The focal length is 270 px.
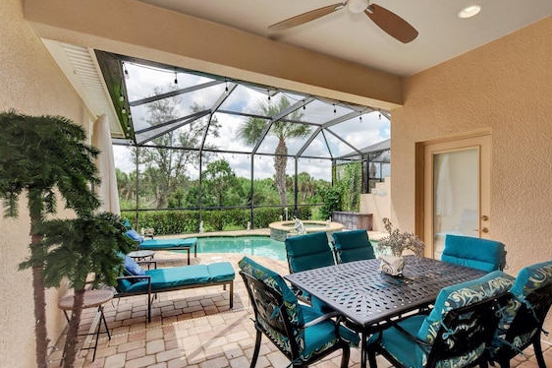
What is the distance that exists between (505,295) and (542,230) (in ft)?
5.76

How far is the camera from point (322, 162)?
38.6ft

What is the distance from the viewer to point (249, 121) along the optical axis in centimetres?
950

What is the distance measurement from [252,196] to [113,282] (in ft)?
28.2

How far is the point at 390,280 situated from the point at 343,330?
0.59 m

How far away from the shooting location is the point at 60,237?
139cm

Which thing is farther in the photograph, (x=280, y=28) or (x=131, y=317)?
(x=131, y=317)

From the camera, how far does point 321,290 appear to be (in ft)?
6.53

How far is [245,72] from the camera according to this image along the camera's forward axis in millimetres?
2865

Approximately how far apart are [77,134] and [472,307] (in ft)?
7.84

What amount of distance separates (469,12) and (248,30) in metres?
2.14

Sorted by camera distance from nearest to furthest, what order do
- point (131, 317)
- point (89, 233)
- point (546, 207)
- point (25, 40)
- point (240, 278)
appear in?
point (89, 233), point (25, 40), point (546, 207), point (131, 317), point (240, 278)

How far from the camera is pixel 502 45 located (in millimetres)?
2959

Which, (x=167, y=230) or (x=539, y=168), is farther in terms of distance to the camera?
(x=167, y=230)

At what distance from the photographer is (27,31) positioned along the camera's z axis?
210 cm

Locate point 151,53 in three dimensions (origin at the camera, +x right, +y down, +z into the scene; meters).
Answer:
(-1.15, -1.20, 2.50)

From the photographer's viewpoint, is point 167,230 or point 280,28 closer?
point 280,28

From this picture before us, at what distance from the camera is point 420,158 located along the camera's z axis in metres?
3.95

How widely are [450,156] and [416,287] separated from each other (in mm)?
2411

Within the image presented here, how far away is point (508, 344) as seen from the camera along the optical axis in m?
1.66

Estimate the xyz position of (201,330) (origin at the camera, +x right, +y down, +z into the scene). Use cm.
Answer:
(-82, 161, 289)

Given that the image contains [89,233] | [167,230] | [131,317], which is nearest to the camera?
[89,233]

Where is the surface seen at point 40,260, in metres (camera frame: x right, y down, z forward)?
(-1.20, 0.39, 1.36)
